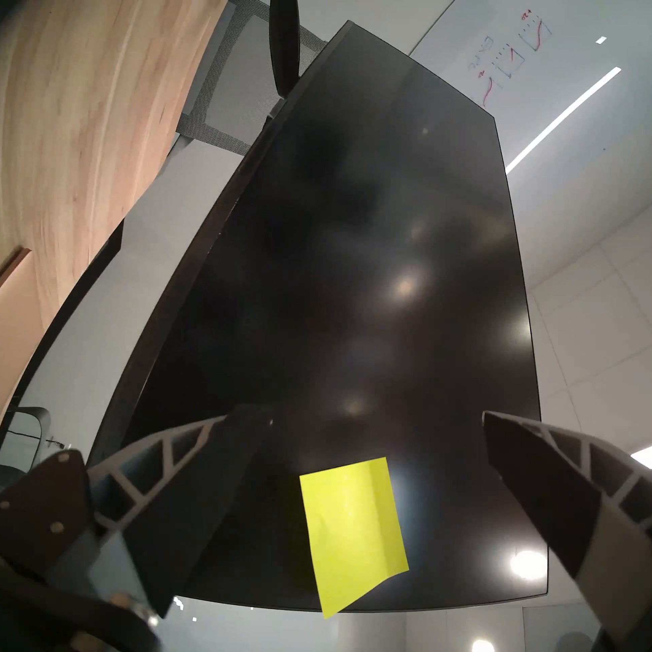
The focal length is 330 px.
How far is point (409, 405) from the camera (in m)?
0.257
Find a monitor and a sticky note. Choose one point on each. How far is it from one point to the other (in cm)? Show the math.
Monitor: pixel (346, 279), depth ≈ 27.6 cm
Sticky note: pixel (353, 532), depth ≈ 18.8 cm
Offset across the image ≈ 16.4 cm
Depth offset = 27.6 − 18.8 = 8.8 cm
Total distance = √(offset across the image² + depth offset²) = √(16.4² + 8.8²) = 18.6 cm
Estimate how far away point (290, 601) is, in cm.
16.1
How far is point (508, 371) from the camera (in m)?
0.338
